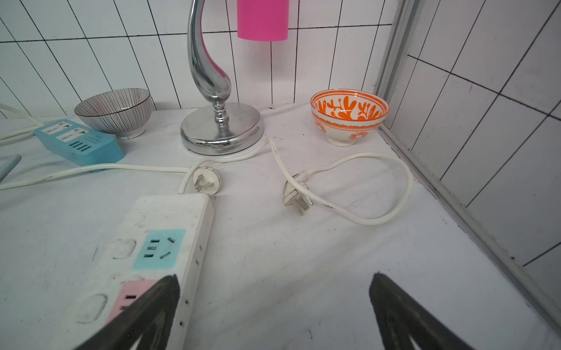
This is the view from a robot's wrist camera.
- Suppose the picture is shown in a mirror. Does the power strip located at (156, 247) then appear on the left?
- no
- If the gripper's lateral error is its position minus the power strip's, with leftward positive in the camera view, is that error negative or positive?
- negative
